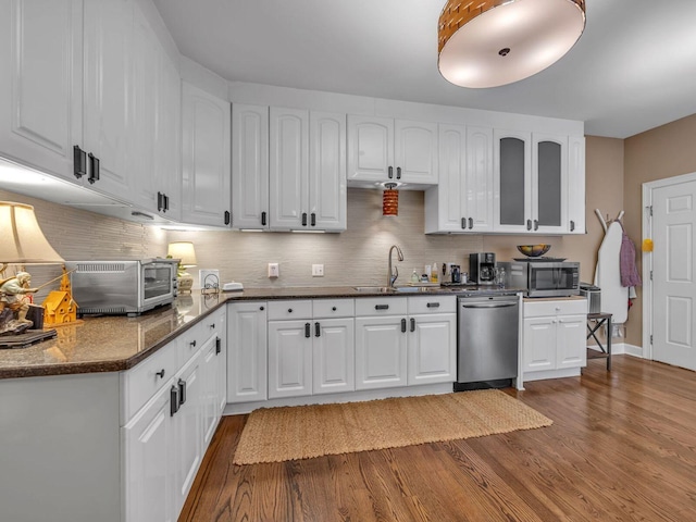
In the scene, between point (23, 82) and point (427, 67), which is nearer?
point (23, 82)

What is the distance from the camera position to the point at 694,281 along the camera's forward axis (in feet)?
11.8

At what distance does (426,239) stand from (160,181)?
8.41 ft

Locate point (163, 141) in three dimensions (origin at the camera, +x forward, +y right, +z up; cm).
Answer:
(214, -119, 77)

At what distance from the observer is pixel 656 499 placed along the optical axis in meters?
1.68

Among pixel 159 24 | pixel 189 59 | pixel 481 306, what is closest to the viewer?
pixel 159 24

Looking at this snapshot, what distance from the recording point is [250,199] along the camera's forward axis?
9.51 ft

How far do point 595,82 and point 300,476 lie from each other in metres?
3.79

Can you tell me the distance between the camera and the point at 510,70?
171 cm

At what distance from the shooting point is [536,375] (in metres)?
3.30

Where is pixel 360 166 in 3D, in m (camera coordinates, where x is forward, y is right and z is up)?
(3.10, 0.12, 0.88)

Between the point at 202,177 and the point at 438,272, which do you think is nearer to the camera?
the point at 202,177

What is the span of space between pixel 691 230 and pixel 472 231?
2491 mm

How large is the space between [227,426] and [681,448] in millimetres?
3024

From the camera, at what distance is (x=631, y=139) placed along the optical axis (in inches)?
166

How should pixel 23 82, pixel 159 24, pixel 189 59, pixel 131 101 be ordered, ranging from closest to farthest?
pixel 23 82 → pixel 131 101 → pixel 159 24 → pixel 189 59

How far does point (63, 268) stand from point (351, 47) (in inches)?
88.8

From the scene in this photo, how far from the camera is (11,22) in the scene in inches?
36.7

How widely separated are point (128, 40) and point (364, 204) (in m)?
2.27

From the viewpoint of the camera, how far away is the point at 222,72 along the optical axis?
2.74 metres

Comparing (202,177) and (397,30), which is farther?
(202,177)

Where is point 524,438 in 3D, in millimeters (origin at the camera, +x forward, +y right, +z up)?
(2250, 1197, -1204)

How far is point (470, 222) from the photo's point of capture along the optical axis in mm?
3371
